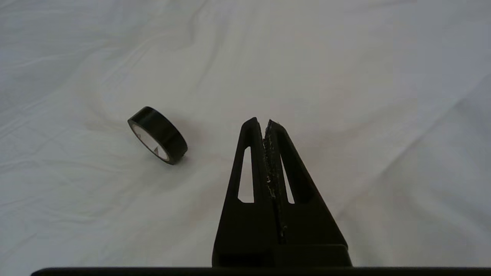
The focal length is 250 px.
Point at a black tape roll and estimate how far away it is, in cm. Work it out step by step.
Location: (157, 133)
Edge pixels: (136, 113), (181, 157)
Apparent span = √((181 - 136)² + (157 - 113)²) = 63 px
Real span ≈ 5.5 cm
Depth = focal length × real span / apparent span = 250 × 5.5 / 63 = 21.8 cm
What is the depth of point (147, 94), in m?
0.275
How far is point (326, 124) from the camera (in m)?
0.237
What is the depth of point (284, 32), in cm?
29.0
